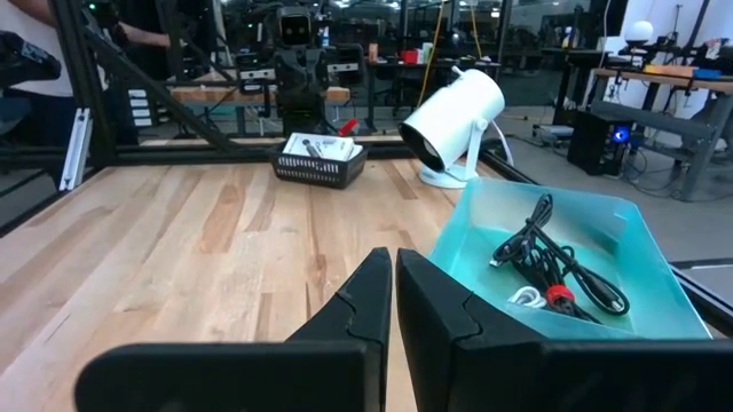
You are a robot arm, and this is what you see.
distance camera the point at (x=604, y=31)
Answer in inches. 129.0 in.
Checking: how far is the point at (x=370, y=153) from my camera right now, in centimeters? 76.1 cm.
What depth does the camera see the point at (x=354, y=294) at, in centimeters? 7.6 cm.
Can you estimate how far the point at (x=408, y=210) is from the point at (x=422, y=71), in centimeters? 361.2 cm.
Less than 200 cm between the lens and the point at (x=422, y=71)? No.
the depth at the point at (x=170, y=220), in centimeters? 50.1 cm.
